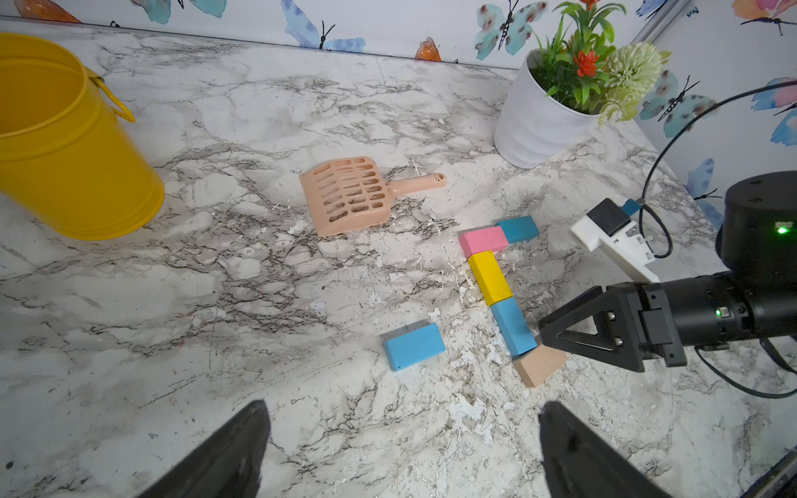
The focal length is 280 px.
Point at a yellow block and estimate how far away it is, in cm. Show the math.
Position in the image: (494, 286)
Edge pixels: (479, 253), (500, 300)
Size in pixels = sqrt((500 - 479)^2 + (300 - 253)^2) = 51 px
Actual size: about 5.9 cm
Depth = focal length * actual size / size in pixels = 280 * 5.9 / 51 = 32.4 cm
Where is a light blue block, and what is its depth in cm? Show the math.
Position in the image: (411, 348)
Edge pixels: (388, 357), (441, 337)
Size in pixels = sqrt((441 - 388)^2 + (357 - 337)^2) = 57 px
Actual size: about 5.8 cm
Depth = focal length * actual size / size in pixels = 280 * 5.8 / 57 = 28.5 cm
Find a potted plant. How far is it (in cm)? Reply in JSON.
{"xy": [582, 84], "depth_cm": 34.4}
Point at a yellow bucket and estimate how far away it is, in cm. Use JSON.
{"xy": [76, 172], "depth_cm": 21.2}
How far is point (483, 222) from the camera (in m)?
0.39
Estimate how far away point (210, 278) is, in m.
0.27
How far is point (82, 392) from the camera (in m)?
0.22
